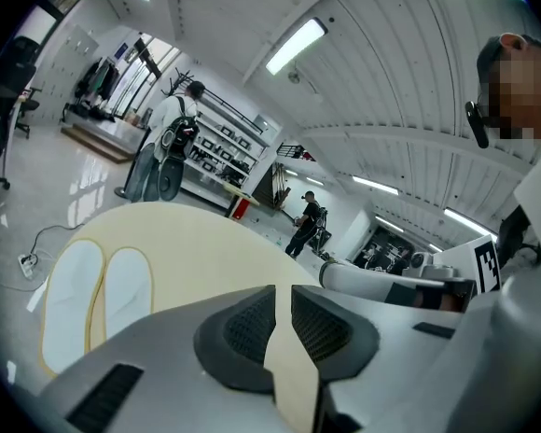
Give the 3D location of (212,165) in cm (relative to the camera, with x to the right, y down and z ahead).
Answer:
(-128.1, -110.3, 291.4)

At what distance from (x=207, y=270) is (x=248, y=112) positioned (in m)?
9.929

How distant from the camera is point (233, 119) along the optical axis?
2664 mm

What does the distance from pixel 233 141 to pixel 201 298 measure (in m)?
3.048

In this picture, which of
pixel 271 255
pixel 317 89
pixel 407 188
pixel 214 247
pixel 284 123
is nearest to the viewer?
pixel 214 247

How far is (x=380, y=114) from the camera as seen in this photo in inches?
58.34

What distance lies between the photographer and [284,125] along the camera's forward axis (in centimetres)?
335.0

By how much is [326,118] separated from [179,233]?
3.260 meters

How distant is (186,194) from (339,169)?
4.611 meters

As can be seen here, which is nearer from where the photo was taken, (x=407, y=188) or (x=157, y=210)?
(x=157, y=210)

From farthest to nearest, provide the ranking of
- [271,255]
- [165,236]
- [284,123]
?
[284,123] → [271,255] → [165,236]

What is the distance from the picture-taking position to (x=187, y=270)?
1.207 feet

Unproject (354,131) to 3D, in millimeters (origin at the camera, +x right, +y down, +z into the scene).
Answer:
(1509, -1580, 2090)

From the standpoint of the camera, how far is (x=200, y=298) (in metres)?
0.317

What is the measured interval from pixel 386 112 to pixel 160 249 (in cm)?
272.1

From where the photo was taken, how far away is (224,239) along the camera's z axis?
63.3 centimetres

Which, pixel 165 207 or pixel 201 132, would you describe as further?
pixel 201 132

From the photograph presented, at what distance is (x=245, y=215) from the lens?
4.065 meters

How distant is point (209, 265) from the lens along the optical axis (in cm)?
44.2

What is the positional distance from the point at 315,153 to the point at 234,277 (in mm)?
4437

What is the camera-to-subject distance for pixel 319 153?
4062mm

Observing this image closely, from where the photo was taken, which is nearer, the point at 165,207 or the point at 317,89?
the point at 165,207

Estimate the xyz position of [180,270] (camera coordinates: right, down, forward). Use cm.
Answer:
(-25.5, 14.9, 35.3)
